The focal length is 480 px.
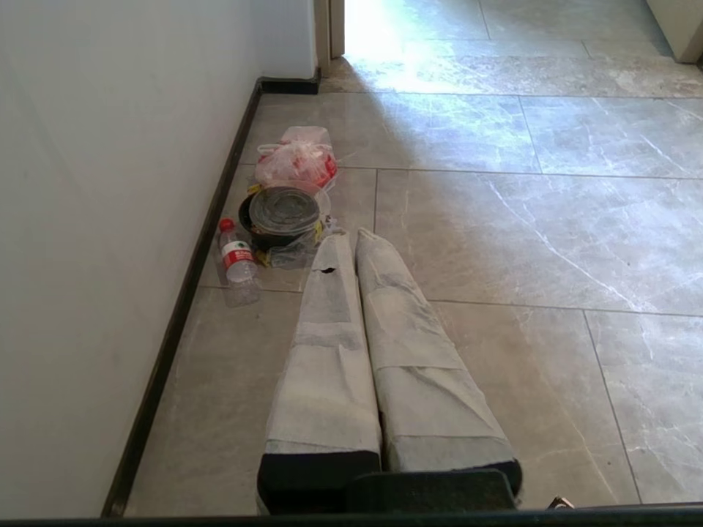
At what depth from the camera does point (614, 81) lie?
1.541m

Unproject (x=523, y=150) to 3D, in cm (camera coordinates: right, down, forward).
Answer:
(44.6, -29.5, 130.0)

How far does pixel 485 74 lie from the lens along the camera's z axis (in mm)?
1568

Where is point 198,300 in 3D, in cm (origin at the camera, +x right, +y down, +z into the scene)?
(-31.4, 7.6, 96.1)

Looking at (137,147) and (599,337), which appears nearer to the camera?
(137,147)

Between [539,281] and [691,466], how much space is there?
387 mm

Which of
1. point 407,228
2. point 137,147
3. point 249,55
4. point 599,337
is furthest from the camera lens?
point 249,55

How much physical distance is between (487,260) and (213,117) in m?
0.682

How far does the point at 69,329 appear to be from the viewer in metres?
0.566

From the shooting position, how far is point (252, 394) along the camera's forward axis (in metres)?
0.828

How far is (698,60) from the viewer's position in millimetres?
1588

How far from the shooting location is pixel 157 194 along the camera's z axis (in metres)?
0.799

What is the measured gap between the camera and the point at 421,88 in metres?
1.514

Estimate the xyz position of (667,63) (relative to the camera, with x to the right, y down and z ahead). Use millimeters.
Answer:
(996, -635, 1616)

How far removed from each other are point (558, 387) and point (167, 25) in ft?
2.995

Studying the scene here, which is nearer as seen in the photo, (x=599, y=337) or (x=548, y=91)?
(x=599, y=337)

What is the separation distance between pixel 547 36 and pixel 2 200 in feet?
5.939

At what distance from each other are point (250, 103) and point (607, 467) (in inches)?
47.12

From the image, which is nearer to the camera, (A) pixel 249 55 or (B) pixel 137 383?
(B) pixel 137 383

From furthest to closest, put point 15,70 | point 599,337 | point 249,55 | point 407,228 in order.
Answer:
1. point 249,55
2. point 407,228
3. point 599,337
4. point 15,70

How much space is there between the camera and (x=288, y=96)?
148.0 cm

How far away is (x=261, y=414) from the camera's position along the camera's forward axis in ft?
2.644

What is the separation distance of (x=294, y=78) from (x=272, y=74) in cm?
7.0
